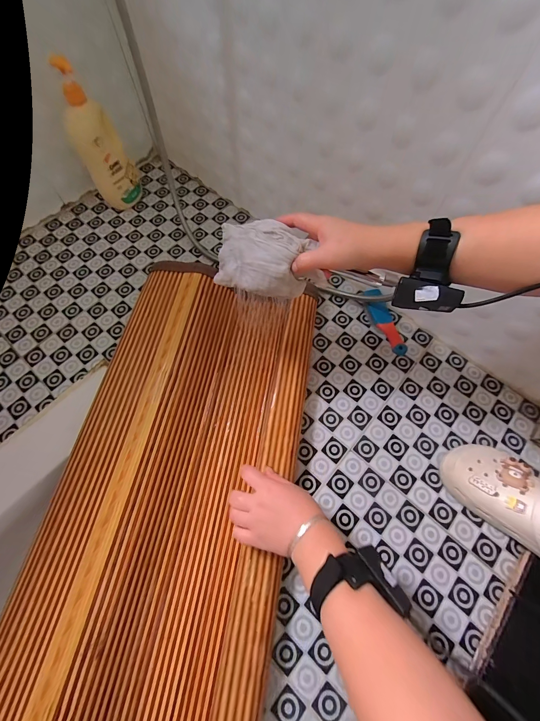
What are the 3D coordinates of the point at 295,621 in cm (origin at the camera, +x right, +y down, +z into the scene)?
(3.6, 37.3, 40.7)

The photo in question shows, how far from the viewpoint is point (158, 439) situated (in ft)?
1.504

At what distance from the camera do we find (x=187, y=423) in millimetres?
487

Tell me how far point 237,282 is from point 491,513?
50.0cm

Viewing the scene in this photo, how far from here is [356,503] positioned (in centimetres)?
46.8

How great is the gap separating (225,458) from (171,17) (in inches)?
30.88

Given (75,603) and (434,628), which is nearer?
(75,603)

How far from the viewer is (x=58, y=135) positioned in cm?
67.3

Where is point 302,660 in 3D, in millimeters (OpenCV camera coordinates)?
(45, 411, 391)

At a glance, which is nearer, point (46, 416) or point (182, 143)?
point (46, 416)

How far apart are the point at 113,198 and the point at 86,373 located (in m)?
0.459

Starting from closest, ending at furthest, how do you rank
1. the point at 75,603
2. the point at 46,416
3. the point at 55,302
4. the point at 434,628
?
1. the point at 75,603
2. the point at 434,628
3. the point at 46,416
4. the point at 55,302

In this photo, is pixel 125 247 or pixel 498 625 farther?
pixel 125 247

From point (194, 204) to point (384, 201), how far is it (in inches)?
20.29

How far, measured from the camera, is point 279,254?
362 millimetres

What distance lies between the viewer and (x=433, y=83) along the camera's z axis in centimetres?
31.8

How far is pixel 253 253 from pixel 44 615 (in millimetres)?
526

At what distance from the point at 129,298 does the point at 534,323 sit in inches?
29.41

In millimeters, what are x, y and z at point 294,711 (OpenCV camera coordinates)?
(31, 456, 371)

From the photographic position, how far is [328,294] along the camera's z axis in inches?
24.77

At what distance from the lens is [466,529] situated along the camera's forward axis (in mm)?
451

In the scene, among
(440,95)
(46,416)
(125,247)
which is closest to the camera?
(440,95)

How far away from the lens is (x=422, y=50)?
0.304 metres
